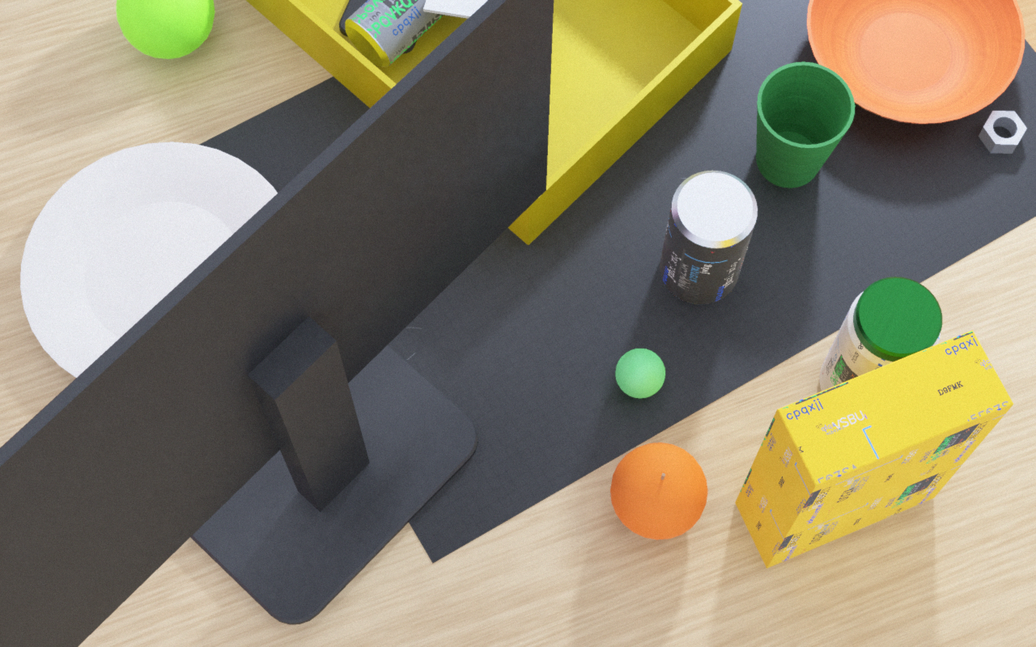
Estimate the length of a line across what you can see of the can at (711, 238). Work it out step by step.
Real size ≈ 6.3 cm
Endpoints: (667, 227), (747, 247)
Size in the image = sqrt((747 - 667)^2 + (247 - 227)^2) = 82 px
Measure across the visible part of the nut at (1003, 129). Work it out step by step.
Real size ≈ 4.1 cm
Endpoints: (990, 152), (1014, 112)
Size in the image = sqrt((1014 - 990)^2 + (152 - 112)^2) = 47 px
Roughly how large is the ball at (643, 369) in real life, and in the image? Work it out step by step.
Real size ≈ 3.8 cm
Endpoints: (623, 390), (657, 356)
Size in the image = sqrt((657 - 623)^2 + (390 - 356)^2) = 48 px
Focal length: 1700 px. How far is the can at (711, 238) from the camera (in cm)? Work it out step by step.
Distance from the camera = focal length * real size / size in the image = 1700 * 6.3 / 82 = 130.6 cm
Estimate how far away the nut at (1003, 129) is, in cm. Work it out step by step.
Distance from the camera = focal length * real size / size in the image = 1700 * 4.1 / 47 = 148.3 cm
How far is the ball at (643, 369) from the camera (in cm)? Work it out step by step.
Distance from the camera = focal length * real size / size in the image = 1700 * 3.8 / 48 = 134.6 cm
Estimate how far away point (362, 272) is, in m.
1.123
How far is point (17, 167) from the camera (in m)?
1.448
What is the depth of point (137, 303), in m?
1.397
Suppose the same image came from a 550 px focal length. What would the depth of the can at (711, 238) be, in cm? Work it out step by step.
Distance from the camera = focal length * real size / size in the image = 550 * 6.3 / 82 = 42.3 cm
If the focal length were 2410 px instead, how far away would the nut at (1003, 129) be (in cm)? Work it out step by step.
Distance from the camera = focal length * real size / size in the image = 2410 * 4.1 / 47 = 210.2 cm
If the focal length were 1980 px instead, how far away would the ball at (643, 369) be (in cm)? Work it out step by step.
Distance from the camera = focal length * real size / size in the image = 1980 * 3.8 / 48 = 156.8 cm
